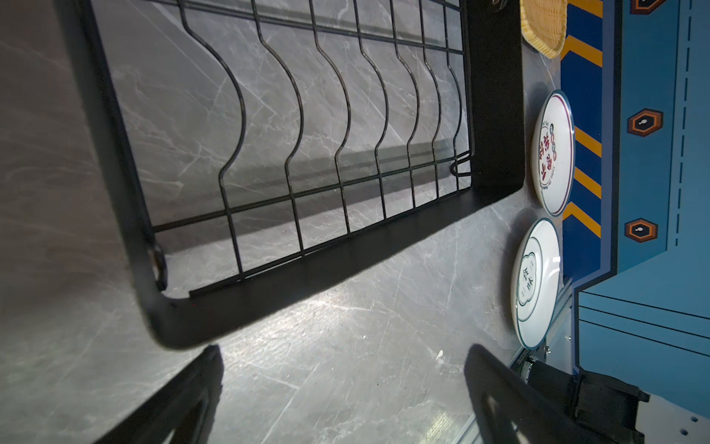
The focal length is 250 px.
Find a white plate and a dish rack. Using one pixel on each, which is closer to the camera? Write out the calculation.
White plate: pixel (536, 270), depth ≈ 44.4 cm
Dish rack: pixel (499, 128), depth ≈ 23.7 cm
Depths: 23.7 < 44.4
Closer: dish rack
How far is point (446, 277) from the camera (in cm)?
28.9
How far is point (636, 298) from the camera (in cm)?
52.8
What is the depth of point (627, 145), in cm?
49.0
